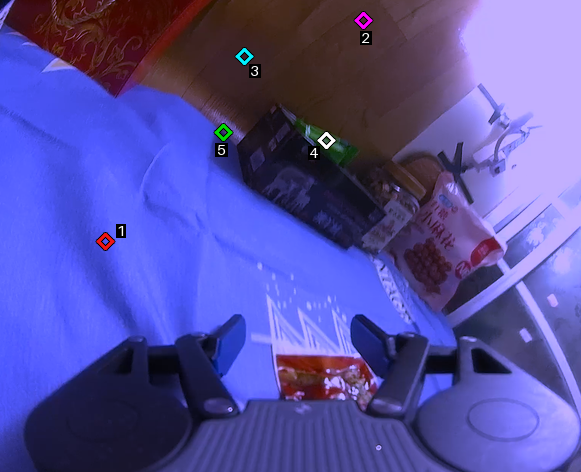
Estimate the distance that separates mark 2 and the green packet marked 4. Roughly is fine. 214 millimeters
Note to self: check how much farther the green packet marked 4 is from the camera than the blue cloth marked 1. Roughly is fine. 181 millimeters
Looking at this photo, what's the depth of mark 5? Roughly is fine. 384 millimeters
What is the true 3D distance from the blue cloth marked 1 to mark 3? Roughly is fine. 326 millimeters
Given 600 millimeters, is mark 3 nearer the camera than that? yep
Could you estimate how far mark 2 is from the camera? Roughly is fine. 307 millimeters
